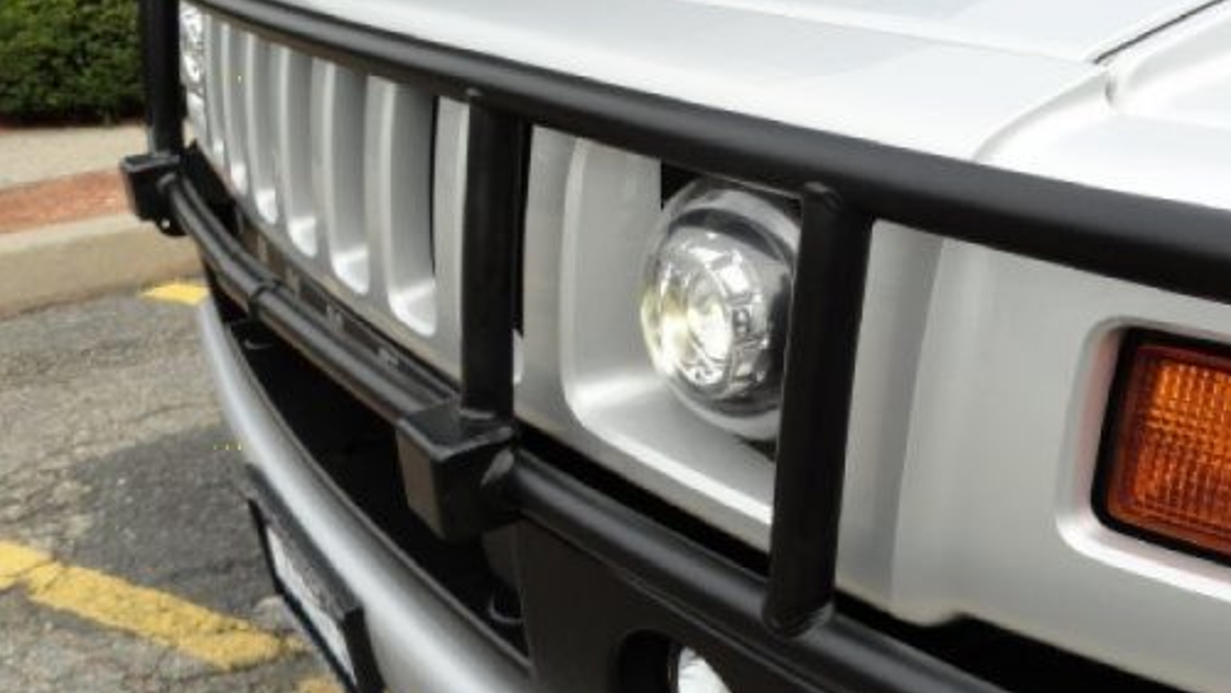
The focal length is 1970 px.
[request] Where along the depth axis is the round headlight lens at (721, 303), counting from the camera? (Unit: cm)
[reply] Roughly 143.3 cm.
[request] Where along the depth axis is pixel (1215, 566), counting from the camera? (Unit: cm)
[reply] Roughly 128.2 cm.
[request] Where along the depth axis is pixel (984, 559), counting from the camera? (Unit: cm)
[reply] Roughly 133.5 cm.
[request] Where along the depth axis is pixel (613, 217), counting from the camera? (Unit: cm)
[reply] Roughly 154.4 cm.
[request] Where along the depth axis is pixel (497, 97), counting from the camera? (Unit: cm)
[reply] Roughly 155.5 cm.
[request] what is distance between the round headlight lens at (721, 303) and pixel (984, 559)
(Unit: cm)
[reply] Just about 26.7 cm.
